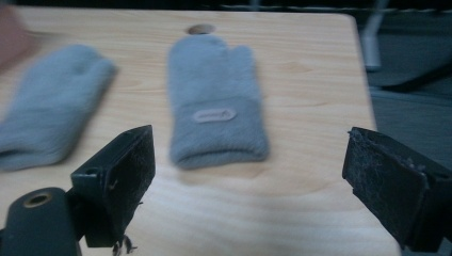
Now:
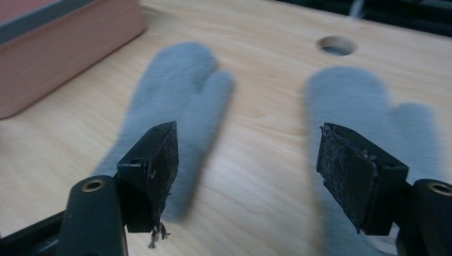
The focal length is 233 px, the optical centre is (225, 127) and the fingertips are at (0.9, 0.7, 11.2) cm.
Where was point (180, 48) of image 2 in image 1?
[64, 50]
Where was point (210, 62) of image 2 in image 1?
[92, 56]
